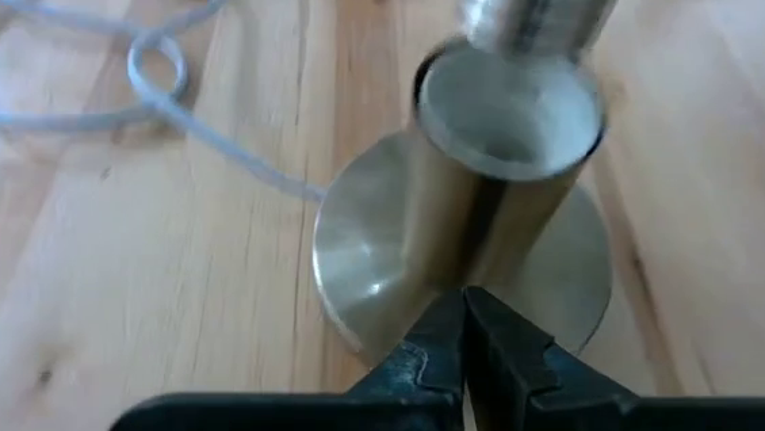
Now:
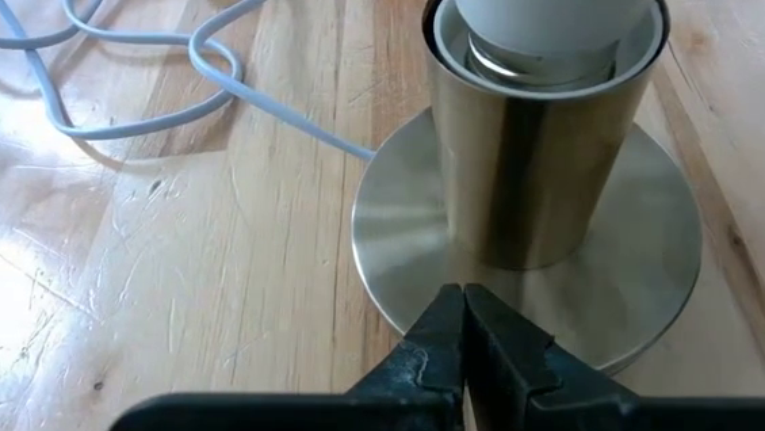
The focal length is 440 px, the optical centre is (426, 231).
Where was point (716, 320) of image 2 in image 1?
[618, 328]
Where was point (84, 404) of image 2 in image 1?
[30, 394]
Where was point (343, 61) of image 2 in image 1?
[306, 68]
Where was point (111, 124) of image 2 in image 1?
[51, 103]
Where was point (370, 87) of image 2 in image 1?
[332, 97]
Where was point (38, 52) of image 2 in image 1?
out of view
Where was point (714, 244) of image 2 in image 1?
[620, 266]
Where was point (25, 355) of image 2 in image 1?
out of view
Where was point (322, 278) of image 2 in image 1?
[284, 278]
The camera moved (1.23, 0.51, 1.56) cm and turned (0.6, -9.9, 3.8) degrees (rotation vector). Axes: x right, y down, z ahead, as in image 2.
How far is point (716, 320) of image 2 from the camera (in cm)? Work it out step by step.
Same point in image 1: (618, 328)
Lens distortion: small
Without the rotation = (618, 328) rotated by (-0.6, 9.9, -3.8) degrees = (725, 326)
Shift in x = 725 - 716 = 9 px, too small to triangulate
Estimated depth ~ 12.3 cm
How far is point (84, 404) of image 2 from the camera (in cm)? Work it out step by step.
Same point in image 1: (30, 394)
Lens distortion: small
Without the rotation = (30, 394) rotated by (-0.6, 9.9, -3.8) degrees = (159, 400)
Shift in x = 159 - 84 = 75 px
Pixels from centre = 159 - 426 = -267 px
Depth = (focal length * move right - pixels from centre * move ahead) / shift = (440 * 1.23 - (-267) * 1.56) / 75 = (541.2 - (-416.52)) / 75 = 957.72 / 75 = 12.8 cm
